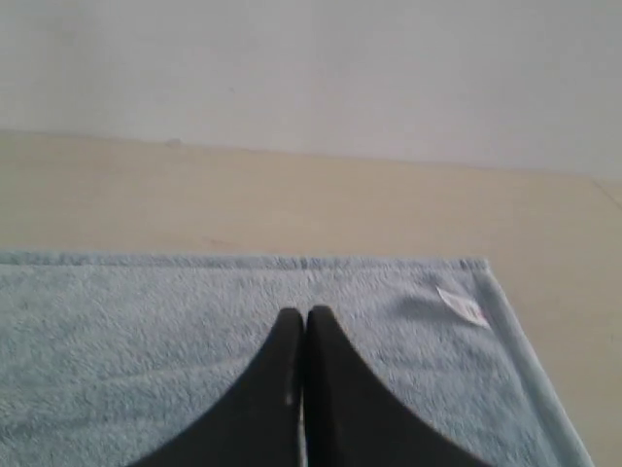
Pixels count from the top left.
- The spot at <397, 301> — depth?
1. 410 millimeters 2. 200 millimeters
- 1.
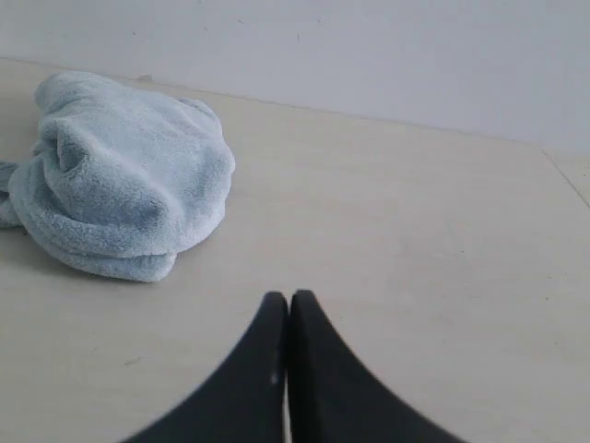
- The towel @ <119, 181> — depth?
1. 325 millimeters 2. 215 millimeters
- 1.
